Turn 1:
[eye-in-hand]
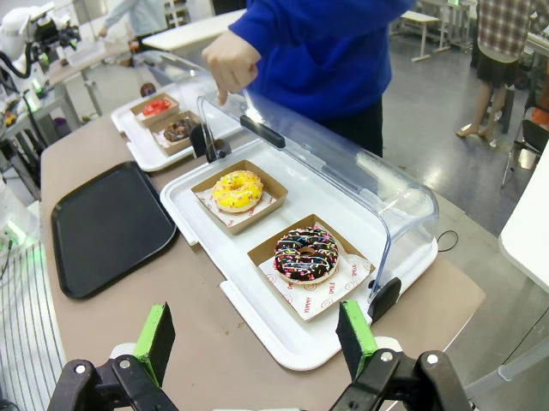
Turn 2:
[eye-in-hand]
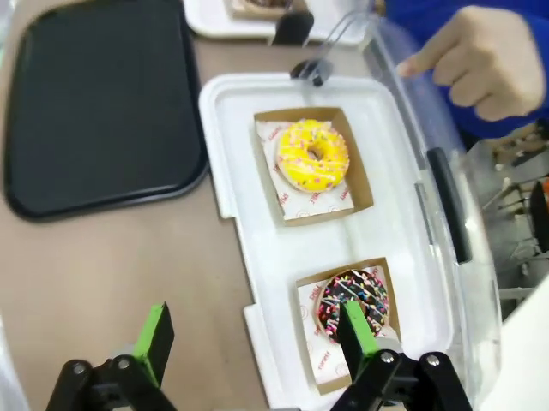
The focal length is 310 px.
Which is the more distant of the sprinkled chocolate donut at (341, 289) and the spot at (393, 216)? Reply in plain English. For the sprinkled chocolate donut at (341, 289) versus the spot at (393, 216), the deeper object is the spot at (393, 216).
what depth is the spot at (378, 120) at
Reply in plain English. The spot at (378, 120) has a depth from the camera of 463 mm.
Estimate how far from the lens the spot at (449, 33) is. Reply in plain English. The scene depth at the spot at (449, 33) is 173 mm.
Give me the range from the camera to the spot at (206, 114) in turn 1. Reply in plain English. Looking through the camera, the spot at (206, 114) in turn 1 is about 565 mm away.
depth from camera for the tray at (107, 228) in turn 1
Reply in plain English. The tray at (107, 228) in turn 1 sits 576 mm from the camera.
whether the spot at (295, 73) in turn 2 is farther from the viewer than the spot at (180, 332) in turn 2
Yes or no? yes
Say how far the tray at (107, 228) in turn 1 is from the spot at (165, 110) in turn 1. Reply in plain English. distance from the tray at (107, 228) in turn 1 to the spot at (165, 110) in turn 1 is roughly 426 mm
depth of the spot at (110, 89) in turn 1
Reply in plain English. The scene depth at the spot at (110, 89) in turn 1 is 3270 mm.
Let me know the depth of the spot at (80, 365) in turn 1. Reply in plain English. Looking through the camera, the spot at (80, 365) in turn 1 is about 79 mm away.
